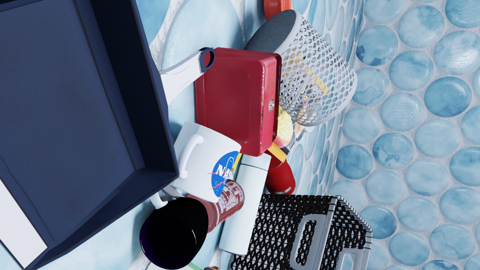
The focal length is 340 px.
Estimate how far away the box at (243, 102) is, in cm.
55.8
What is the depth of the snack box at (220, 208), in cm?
62.0
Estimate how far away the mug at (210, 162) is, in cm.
48.8
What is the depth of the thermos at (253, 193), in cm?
77.7
